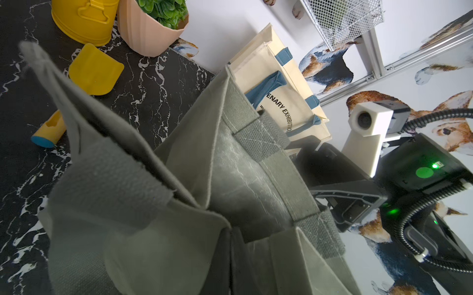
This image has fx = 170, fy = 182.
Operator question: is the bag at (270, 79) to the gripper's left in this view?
No.
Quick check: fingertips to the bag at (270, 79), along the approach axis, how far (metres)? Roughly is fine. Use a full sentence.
In the pointing direction, the distance still to close between the jaws and the bag at (270, 79) is 0.36 m.
